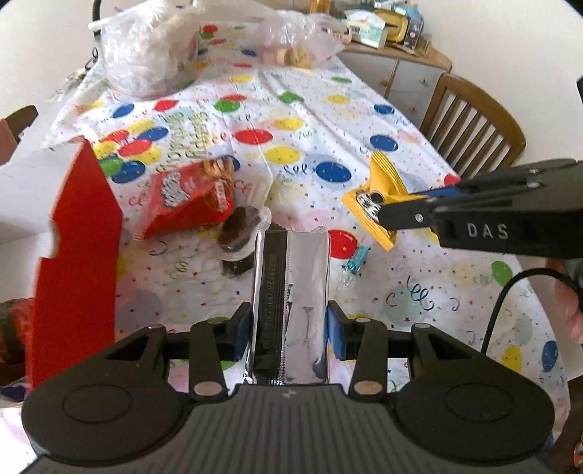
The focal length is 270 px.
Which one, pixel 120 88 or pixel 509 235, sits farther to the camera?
pixel 120 88

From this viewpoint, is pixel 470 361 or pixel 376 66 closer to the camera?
pixel 470 361

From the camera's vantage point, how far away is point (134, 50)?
32.3 cm

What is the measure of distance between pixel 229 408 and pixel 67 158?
0.765ft

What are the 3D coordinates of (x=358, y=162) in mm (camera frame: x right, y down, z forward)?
(94, -108, 351)

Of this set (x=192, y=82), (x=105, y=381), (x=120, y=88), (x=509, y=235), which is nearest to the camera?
(x=105, y=381)

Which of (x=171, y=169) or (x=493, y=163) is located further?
(x=493, y=163)

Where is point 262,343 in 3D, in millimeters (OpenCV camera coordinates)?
(-13, 51, 131)

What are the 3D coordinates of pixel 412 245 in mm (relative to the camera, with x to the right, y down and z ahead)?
(138, 3, 283)

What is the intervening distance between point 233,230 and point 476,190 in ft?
0.671

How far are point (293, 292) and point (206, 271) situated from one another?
0.123m

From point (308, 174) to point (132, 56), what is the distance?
37.7 centimetres

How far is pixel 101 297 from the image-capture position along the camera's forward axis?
18.6cm

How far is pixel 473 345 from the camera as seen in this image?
0.219m

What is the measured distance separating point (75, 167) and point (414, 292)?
32.5 cm

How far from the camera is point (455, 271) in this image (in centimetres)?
27.0

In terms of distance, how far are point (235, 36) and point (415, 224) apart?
778mm

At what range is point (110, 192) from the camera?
0.226m

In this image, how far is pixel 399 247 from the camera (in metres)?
0.280

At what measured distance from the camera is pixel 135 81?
1.227 ft

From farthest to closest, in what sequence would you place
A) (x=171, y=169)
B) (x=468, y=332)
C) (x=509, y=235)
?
(x=171, y=169)
(x=468, y=332)
(x=509, y=235)

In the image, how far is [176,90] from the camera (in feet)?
1.399

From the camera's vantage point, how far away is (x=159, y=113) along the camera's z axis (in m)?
0.385
